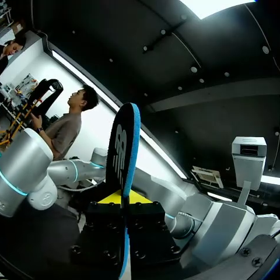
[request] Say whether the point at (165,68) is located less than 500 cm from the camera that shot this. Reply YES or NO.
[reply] YES
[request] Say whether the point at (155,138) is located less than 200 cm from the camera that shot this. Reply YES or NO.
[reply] NO
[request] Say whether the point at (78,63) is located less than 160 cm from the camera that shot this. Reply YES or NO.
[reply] NO
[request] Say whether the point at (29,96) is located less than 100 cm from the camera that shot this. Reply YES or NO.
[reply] NO
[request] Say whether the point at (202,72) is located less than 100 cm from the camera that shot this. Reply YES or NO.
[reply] NO
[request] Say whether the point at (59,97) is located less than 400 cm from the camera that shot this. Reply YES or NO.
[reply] YES
